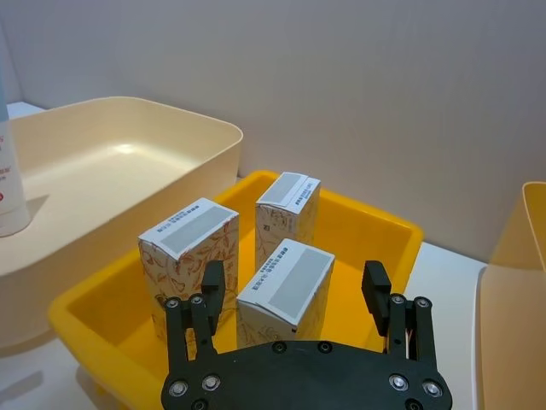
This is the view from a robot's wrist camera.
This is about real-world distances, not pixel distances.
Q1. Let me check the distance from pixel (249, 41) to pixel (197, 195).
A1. They're about 19.7 cm apart.

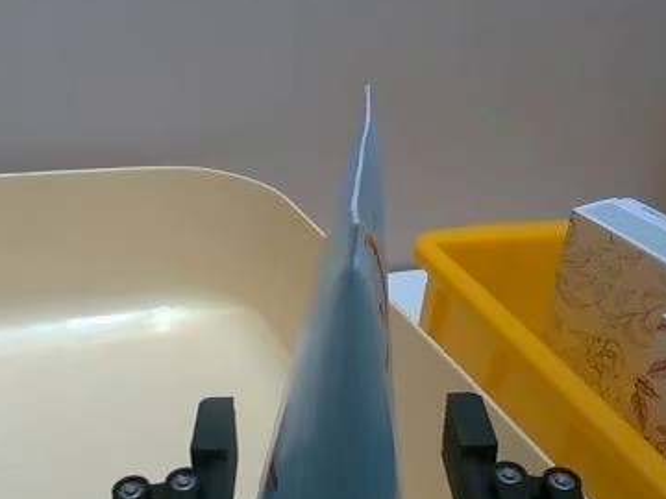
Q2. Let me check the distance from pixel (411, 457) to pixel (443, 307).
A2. They're about 8.1 cm apart.

